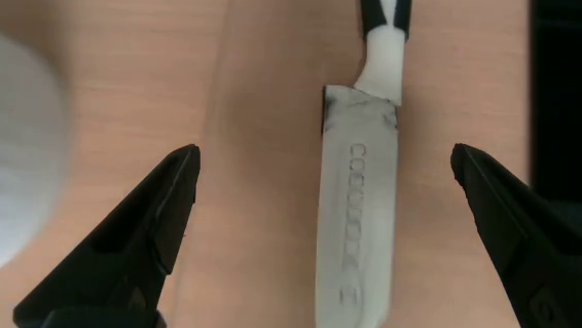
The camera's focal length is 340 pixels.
1. The spot at 281,113 is how far from the camera (cm)?
Roughly 20.0 centimetres.
2. Looking at this photo, what's the depth of the spot at 134,84 (cm)?
Close to 21.5 centimetres.
3. The holder at 11,151 — depth (cm)?
Looks like 18.0 centimetres.
4. depth from camera for the spot at 434,310
[cm]
Somewhere near 17.1 centimetres.
5. Compared to the spot at 148,286, how much farther from the lens is the spot at 523,106 (cm)?
It's 10.0 centimetres farther away.
6. Estimate how far from the lens the spot at 62,176 is. [cm]
20.7 centimetres or so.
7. Estimate the distance between the camera and the spot at 166,118. [cm]
Its depth is about 20.8 centimetres.
8. The spot at 134,84 from the holder at 11,151, distance (cm)?
They're about 7.4 centimetres apart.
